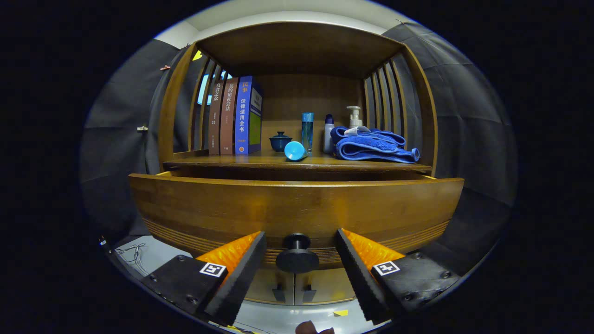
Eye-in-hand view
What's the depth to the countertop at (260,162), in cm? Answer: 23.3
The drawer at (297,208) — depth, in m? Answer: 0.138
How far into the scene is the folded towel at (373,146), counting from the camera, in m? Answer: 0.258
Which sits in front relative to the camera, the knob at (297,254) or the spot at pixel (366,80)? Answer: knob at (297,254)
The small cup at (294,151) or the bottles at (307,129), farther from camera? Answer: bottles
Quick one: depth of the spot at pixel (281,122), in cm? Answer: 52.5
